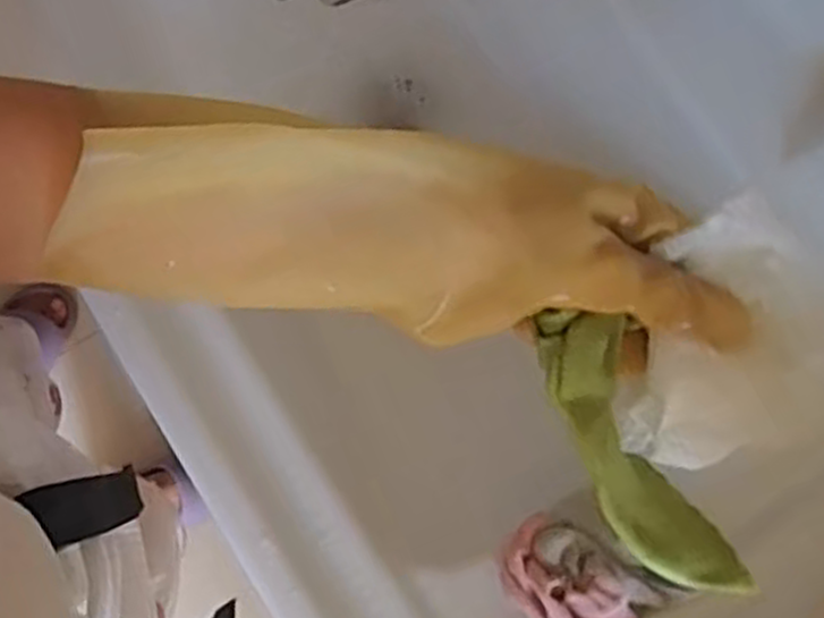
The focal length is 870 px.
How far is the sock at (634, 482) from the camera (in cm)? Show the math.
Edge pixels: (563, 311), (699, 591)
Actual span ≈ 13.2 cm
Span in the image = sqrt((699 - 563)^2 + (591 - 311)^2) = 311 px
Distance = focal length * actual span / span in the image = 870 * 13.2 / 311 = 36.9 cm
